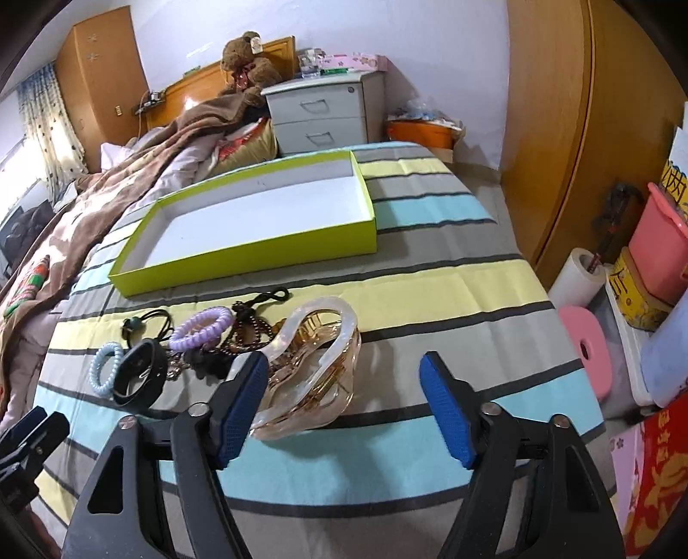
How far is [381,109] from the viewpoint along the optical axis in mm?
998

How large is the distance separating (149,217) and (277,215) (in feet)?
0.62

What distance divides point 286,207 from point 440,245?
0.16 m

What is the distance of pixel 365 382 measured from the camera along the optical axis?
145 millimetres

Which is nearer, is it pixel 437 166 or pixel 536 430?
pixel 536 430

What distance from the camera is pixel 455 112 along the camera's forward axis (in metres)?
1.01

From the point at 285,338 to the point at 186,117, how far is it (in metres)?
1.28

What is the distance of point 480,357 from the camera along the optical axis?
0.14m

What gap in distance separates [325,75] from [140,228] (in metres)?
1.00

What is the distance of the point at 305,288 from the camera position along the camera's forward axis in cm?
19.6

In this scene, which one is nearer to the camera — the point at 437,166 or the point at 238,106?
the point at 437,166

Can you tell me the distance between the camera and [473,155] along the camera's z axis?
1.15m

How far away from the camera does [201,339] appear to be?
0.484ft

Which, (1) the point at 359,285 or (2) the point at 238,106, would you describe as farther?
(2) the point at 238,106

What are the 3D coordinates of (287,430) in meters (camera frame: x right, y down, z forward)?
(-0.028, 0.071, 0.118)

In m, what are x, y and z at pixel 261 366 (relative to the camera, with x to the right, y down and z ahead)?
(-0.034, 0.032, 0.103)

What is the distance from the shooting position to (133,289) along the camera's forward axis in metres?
0.21
